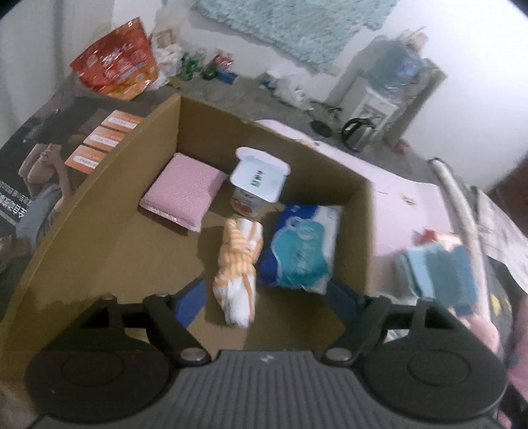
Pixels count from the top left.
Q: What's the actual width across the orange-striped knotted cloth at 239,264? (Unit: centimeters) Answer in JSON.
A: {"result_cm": 4.4}
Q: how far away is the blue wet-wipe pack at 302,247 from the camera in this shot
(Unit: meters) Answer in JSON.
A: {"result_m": 0.289}
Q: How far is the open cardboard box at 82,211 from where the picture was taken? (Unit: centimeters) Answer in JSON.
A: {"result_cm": 17.6}
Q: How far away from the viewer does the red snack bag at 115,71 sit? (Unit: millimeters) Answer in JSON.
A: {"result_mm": 847}
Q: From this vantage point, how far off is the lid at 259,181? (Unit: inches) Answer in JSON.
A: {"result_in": 12.3}
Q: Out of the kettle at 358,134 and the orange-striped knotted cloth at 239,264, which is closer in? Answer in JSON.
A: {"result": "orange-striped knotted cloth"}
